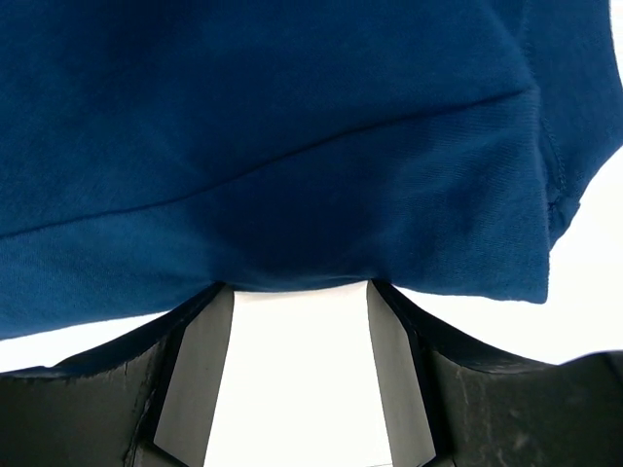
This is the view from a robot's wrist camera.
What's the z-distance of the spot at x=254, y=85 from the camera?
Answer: 9.5 centimeters
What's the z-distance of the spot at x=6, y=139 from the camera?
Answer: 9.9 centimeters
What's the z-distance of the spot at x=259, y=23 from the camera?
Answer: 8.6 centimeters
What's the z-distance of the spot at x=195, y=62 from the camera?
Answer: 9.1 centimeters
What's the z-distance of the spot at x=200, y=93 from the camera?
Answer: 9.6 centimeters
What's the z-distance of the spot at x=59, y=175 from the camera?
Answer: 10.5 centimeters
